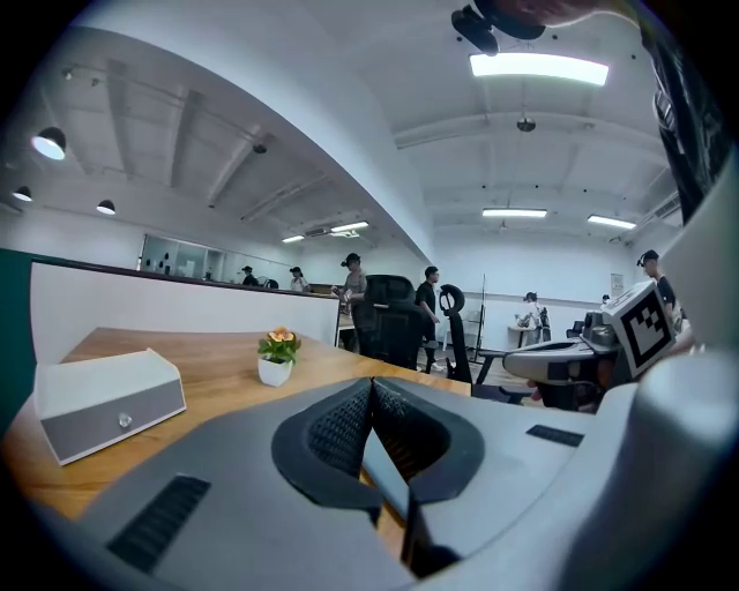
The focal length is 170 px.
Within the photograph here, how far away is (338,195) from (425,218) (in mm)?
2125

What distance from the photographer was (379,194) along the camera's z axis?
2016 millimetres

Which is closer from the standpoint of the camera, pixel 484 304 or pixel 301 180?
pixel 301 180

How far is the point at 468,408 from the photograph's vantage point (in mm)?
63

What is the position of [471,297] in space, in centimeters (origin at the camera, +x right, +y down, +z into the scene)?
(250.8, 8.5, 391.3)

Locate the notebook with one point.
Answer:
(388,481)

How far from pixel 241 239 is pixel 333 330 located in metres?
5.434

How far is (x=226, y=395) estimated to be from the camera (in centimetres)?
29.0

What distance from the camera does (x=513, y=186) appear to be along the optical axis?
2.507 m

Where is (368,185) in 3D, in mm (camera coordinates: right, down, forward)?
(-1, -1243, 1807)

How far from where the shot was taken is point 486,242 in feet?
12.616

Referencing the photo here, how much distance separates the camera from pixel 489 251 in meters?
3.806

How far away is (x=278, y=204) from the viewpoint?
4409 mm

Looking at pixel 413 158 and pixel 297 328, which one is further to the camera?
pixel 413 158

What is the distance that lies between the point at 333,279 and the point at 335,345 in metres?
4.345

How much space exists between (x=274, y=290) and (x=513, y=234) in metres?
5.127

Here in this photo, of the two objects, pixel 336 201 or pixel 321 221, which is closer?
pixel 336 201

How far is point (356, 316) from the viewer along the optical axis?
118.7 centimetres
